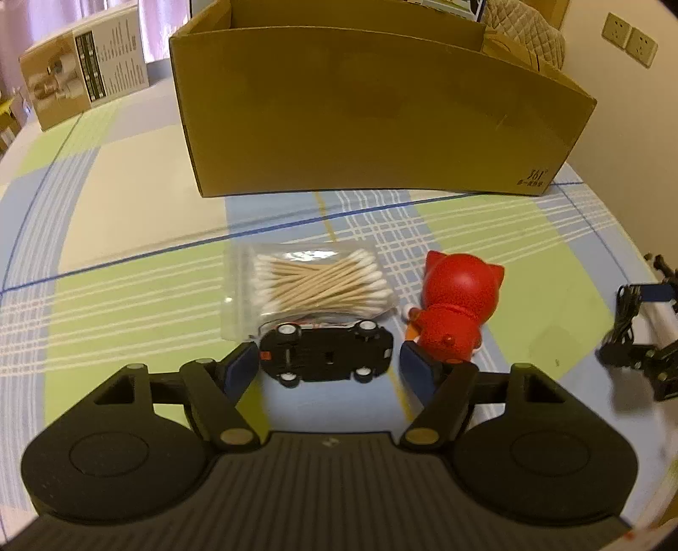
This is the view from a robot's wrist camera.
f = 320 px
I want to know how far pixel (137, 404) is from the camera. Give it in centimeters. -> ~6.6 centimetres
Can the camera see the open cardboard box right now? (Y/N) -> Y
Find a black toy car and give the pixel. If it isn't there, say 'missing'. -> (326, 354)
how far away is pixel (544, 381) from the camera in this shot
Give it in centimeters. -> ~7.4 centimetres
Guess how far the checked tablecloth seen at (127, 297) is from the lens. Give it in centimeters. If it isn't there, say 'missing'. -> ~17.1 centimetres
